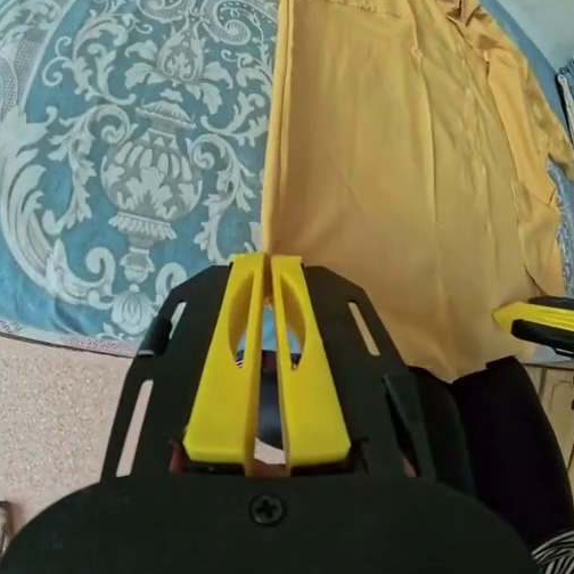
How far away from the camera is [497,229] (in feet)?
1.35

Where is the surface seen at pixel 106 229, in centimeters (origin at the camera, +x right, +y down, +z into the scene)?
(-12.5, -3.9, 19.8)

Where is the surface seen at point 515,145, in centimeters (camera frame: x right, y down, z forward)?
(43.3, -25.6, 47.7)

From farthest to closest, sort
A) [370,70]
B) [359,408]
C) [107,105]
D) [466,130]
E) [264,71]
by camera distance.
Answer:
[466,130]
[370,70]
[264,71]
[107,105]
[359,408]

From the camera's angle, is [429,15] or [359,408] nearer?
[359,408]

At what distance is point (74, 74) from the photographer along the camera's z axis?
18.4 centimetres

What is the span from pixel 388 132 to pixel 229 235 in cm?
23.0

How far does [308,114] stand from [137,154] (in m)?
0.17

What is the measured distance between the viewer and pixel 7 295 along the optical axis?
174 millimetres

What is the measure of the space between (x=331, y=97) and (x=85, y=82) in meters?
0.24

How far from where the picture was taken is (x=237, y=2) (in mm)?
254

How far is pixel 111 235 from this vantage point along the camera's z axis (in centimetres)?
19.9

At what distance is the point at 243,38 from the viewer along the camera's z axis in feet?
0.84

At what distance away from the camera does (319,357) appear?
0.275 feet

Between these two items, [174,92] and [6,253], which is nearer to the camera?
[6,253]

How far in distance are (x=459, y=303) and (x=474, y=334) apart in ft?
0.18

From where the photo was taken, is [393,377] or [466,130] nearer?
[393,377]

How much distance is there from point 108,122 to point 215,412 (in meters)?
0.23

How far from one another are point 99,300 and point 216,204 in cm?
11.2

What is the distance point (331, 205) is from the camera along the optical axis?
0.29 m

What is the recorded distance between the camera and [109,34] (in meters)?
0.20

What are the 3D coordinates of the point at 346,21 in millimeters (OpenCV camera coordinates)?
(82, -334, 316)

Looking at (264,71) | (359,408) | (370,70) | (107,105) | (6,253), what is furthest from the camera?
(370,70)
